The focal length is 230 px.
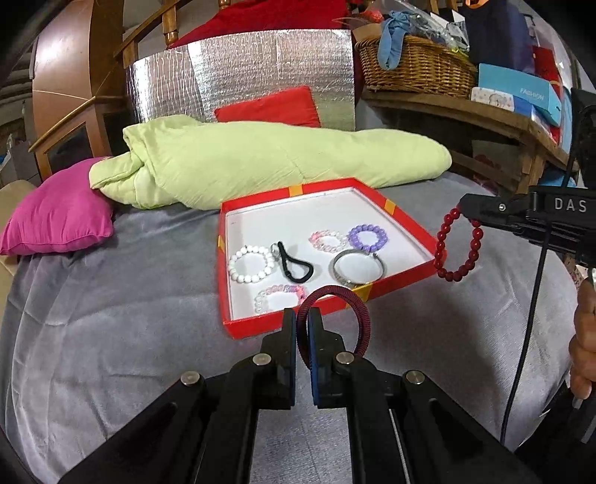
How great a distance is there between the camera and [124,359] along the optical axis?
18.6 cm

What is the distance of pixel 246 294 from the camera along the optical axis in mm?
256

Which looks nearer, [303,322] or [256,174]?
[303,322]

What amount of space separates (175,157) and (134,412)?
1.325 feet

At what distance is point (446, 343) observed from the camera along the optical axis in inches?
7.02

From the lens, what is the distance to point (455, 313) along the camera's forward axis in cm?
20.1

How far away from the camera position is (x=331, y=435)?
134mm

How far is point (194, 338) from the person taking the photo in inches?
8.42

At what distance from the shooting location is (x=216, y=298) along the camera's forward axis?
26.0cm

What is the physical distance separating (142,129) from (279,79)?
0.661 m

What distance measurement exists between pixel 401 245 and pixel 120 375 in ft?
1.277

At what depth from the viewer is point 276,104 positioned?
779mm

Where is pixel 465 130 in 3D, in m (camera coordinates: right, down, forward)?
(0.713, -0.532, 0.662)

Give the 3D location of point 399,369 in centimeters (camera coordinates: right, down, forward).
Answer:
(9.0, 10.0, 16.9)

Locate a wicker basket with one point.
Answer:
(417, 67)

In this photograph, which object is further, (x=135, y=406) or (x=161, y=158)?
(x=161, y=158)

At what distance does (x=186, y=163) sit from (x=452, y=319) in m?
0.466

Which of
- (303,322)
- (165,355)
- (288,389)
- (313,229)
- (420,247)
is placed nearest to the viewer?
(288,389)
